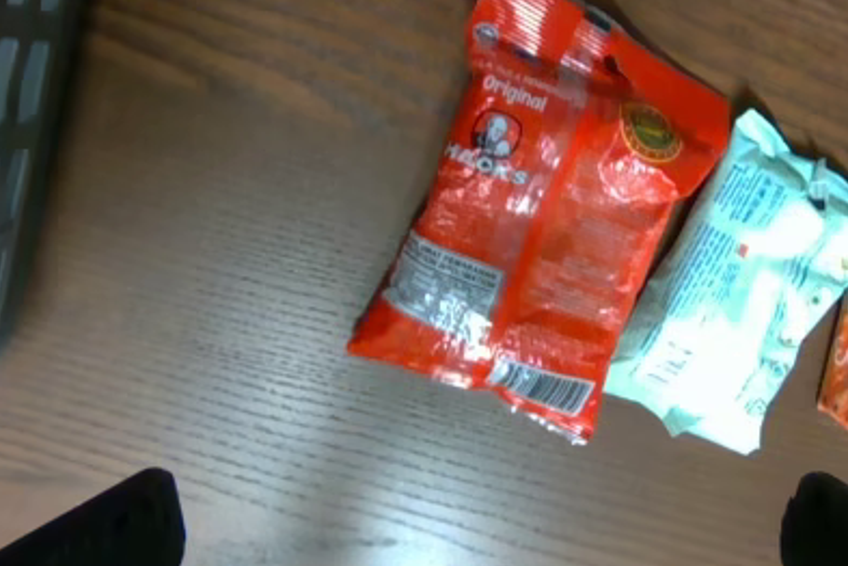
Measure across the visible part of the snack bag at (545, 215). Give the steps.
Actual span ≈ 15.1 cm
Edges: (480, 386), (618, 25)
Apparent span = √((618 - 480)² + (386 - 25)²) = 386 px
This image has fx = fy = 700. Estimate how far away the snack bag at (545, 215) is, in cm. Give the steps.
Distance = focal length × actual span / apparent span = 700 × 15.1 / 386 = 27.4 cm
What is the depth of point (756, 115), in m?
0.283
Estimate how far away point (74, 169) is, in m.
0.279
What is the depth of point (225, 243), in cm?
29.1
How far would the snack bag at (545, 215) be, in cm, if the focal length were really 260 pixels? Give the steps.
Distance = focal length × actual span / apparent span = 260 × 15.1 / 386 = 10.2 cm
